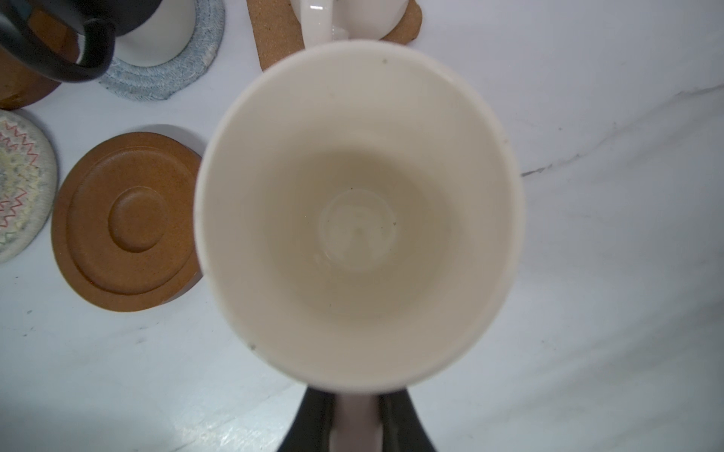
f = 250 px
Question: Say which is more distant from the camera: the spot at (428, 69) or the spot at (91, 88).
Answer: The spot at (91, 88).

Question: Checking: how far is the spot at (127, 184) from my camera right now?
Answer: 167 mm.

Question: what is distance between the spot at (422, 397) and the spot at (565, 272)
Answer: 118 mm.

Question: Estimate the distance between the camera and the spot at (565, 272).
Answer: 164 mm.

